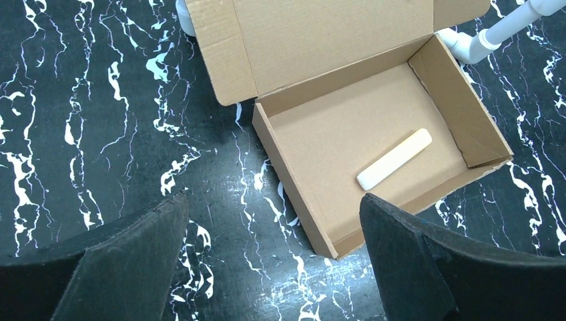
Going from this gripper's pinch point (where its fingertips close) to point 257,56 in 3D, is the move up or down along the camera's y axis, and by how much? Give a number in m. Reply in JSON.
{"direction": "up", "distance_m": 0.125}

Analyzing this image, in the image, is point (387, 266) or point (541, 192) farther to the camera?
point (541, 192)

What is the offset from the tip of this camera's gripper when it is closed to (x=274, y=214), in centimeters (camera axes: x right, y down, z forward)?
(-0.1, 4.3, 19.7)

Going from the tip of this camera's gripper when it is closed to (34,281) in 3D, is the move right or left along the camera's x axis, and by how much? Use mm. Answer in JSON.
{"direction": "left", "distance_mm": 45}

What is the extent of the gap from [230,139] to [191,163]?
5.6 cm

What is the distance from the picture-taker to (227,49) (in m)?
0.263

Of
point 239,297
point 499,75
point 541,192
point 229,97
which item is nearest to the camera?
point 229,97

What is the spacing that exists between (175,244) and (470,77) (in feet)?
1.616

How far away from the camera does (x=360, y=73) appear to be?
37.8 cm

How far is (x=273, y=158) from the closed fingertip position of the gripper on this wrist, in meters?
0.183

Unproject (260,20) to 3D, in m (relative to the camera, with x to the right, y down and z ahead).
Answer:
(-0.017, -0.138, 0.279)

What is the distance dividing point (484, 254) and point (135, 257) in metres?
0.101

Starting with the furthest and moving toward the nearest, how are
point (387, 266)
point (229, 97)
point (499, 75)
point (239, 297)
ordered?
point (499, 75) → point (239, 297) → point (229, 97) → point (387, 266)

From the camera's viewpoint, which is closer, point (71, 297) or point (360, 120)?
point (71, 297)

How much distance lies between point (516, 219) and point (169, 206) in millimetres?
470

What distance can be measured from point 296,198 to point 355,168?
106 mm

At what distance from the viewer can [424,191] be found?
0.382m

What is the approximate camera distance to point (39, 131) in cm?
32.7

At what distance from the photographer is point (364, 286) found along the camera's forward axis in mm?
343

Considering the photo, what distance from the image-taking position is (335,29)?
31.4 cm

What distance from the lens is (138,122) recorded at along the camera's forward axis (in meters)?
0.347

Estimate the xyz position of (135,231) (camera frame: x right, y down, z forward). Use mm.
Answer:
(-46, 22, 94)

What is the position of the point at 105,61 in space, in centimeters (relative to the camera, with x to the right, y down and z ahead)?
(-21.5, -12.8, 35.8)

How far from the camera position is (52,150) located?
0.324 metres

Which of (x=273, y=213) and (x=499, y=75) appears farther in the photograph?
(x=499, y=75)

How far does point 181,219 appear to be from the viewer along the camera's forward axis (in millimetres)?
139

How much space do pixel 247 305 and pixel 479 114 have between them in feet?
1.188
